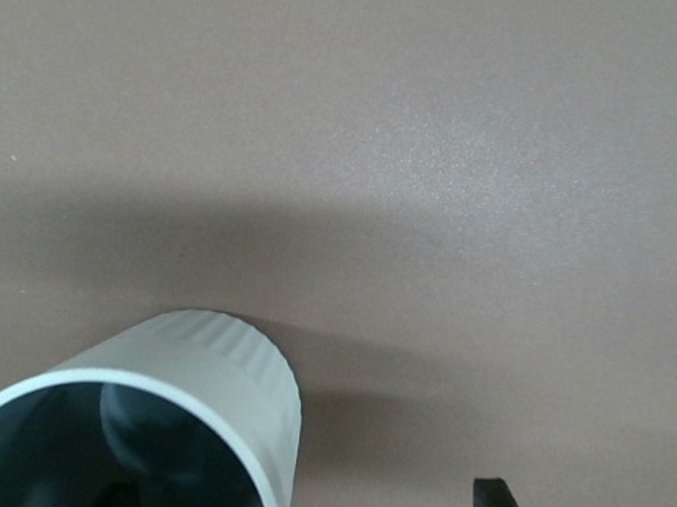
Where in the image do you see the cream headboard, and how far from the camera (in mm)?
The camera can't see the cream headboard from here.
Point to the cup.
column 216, row 381
